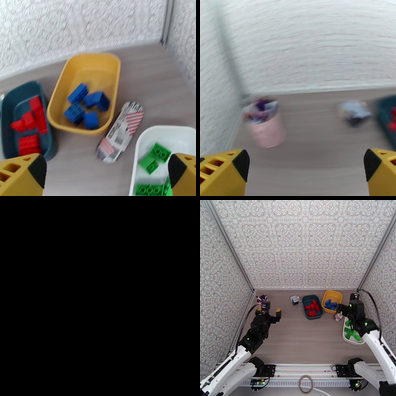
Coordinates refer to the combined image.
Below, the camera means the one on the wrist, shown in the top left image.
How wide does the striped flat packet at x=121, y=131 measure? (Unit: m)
0.056 m
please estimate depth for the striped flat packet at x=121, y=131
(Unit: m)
0.323 m
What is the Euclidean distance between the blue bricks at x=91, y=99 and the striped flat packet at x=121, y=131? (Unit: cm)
12.0 cm
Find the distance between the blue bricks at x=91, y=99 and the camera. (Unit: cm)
38.5 cm
